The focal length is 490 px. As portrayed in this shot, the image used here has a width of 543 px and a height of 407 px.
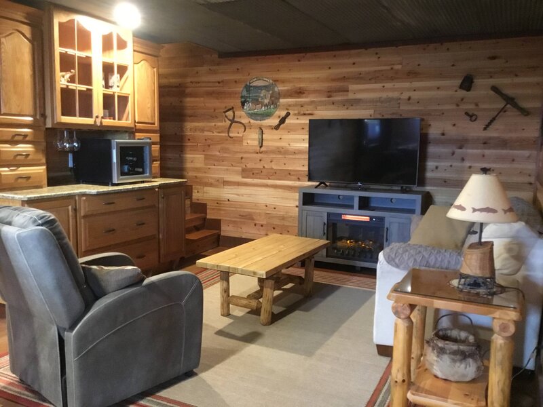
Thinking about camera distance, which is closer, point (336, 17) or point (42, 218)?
point (42, 218)

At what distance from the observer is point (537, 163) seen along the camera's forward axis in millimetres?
4473

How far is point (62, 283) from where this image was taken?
7.09 ft

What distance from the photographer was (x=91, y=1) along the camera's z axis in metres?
4.04

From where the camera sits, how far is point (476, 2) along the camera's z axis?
3.63 meters

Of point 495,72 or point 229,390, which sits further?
point 495,72

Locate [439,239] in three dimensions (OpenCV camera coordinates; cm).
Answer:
(124, 27, 364)

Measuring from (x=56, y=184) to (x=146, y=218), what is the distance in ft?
2.77

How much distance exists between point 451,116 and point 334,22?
1525mm

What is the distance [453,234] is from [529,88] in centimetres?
184

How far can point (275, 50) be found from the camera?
560 cm

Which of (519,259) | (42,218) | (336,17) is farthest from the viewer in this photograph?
(336,17)

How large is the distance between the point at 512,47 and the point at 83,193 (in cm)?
404

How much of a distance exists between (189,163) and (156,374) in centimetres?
399

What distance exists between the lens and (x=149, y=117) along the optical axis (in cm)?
521

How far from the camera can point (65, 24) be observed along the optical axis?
4.14 meters

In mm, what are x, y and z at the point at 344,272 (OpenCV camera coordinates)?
(751, 709, 5074)

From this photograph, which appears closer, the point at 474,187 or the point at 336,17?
the point at 474,187

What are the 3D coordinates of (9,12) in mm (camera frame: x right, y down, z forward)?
(-1979, -1441, 3717)

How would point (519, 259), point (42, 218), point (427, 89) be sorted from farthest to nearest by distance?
point (427, 89) > point (519, 259) > point (42, 218)

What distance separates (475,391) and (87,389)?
1.76 m

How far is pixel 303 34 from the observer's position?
4805 millimetres

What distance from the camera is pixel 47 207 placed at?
3719 millimetres
